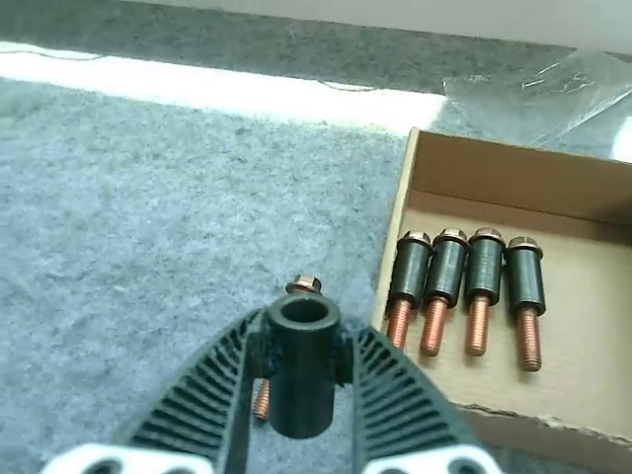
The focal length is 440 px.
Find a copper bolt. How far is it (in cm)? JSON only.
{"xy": [437, 308], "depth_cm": 23.1}
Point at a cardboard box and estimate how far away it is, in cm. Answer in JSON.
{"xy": [589, 353], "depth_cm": 22.9}
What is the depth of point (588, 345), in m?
0.232
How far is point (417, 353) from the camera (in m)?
0.228
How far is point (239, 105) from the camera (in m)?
0.355
